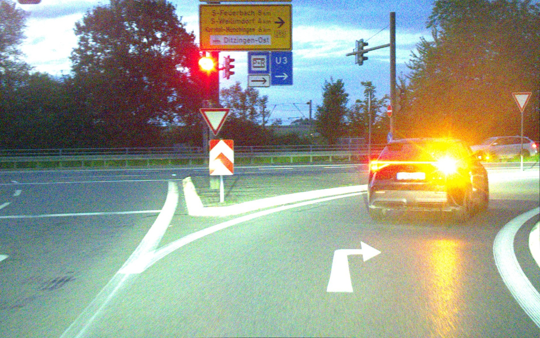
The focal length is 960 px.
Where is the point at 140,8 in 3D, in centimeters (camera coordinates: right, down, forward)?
(-833, -1023, 6306)

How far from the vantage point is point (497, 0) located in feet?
242

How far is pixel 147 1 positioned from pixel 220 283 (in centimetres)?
5420

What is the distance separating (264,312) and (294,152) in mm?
53416

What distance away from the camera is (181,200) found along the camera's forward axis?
79.0 feet

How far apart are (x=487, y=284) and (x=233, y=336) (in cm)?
403

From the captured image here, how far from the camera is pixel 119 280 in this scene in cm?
1073

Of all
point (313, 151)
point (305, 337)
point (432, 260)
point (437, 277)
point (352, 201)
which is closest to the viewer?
point (305, 337)

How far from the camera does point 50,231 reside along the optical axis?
17.1m

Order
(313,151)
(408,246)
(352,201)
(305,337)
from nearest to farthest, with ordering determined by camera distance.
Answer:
(305,337) → (408,246) → (352,201) → (313,151)

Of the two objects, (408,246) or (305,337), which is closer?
(305,337)

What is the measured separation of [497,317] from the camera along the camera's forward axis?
8796 mm

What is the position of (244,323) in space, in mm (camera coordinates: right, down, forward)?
(-201, 1345, 8276)

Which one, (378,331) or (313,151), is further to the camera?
(313,151)

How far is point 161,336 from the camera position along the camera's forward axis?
7.71 meters

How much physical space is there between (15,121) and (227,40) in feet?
129

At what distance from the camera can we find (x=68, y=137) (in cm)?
6302

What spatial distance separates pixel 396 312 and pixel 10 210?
14787 millimetres

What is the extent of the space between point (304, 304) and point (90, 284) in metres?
2.59

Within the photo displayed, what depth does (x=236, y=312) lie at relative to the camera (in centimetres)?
881

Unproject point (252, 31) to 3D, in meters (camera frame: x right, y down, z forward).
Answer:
(-0.41, -3.57, 25.81)

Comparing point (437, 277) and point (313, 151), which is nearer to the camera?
point (437, 277)

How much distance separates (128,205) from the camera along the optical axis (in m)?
22.7
